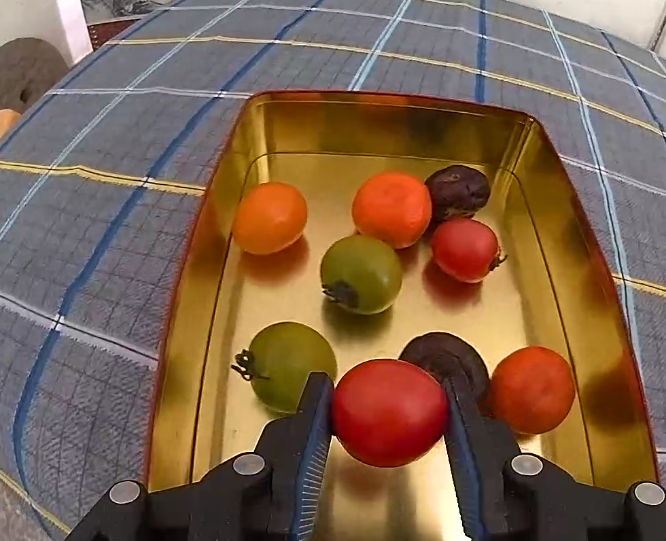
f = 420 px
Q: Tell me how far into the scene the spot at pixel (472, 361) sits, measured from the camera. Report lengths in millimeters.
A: 151 mm
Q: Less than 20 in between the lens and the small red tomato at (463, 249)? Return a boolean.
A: True
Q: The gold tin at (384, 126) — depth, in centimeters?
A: 24.0 cm
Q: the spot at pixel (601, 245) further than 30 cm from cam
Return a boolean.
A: False
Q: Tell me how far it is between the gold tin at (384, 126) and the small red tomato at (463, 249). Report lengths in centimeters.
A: 9.8 cm
